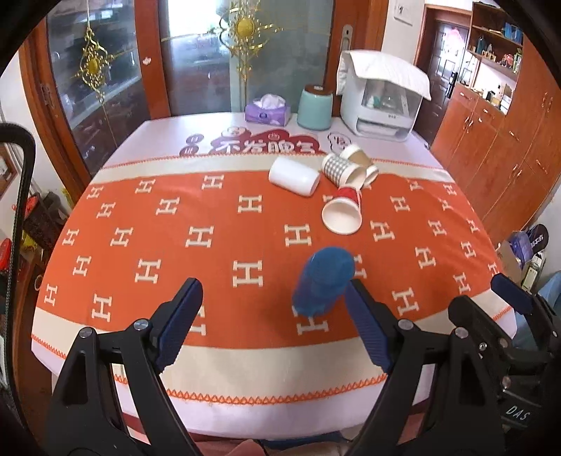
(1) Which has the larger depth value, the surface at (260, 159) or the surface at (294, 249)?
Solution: the surface at (260, 159)
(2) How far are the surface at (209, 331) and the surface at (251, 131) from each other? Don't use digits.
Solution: twenty-three inches
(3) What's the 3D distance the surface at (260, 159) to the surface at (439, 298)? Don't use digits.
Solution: twenty-one inches
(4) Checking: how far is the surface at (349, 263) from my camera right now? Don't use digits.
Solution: nine inches
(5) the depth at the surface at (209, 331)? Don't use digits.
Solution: eleven inches
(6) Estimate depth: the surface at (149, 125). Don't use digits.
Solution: twenty-seven inches
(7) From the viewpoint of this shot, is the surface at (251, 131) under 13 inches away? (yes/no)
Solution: no
